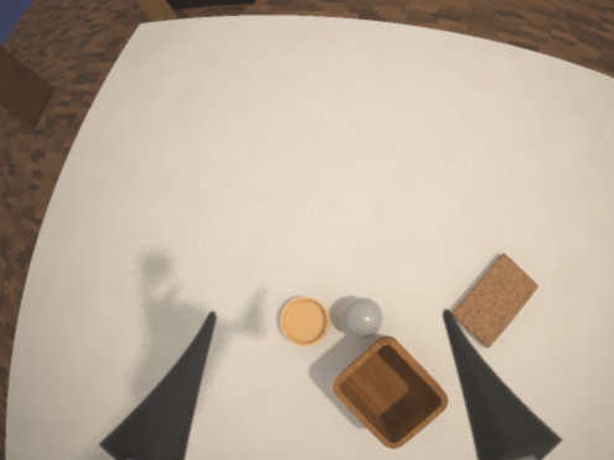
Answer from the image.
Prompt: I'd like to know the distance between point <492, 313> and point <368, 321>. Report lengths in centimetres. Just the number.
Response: 13.8

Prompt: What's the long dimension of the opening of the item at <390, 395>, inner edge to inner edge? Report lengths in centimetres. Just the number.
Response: 8.2

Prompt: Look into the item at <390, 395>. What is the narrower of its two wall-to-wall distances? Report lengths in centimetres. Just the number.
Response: 6.5

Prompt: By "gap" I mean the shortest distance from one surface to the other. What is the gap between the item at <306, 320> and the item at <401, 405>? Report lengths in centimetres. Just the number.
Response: 4.0

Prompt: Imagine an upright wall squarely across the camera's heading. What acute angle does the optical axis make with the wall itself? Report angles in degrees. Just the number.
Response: 19

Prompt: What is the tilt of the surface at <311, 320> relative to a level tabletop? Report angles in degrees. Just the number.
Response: 0

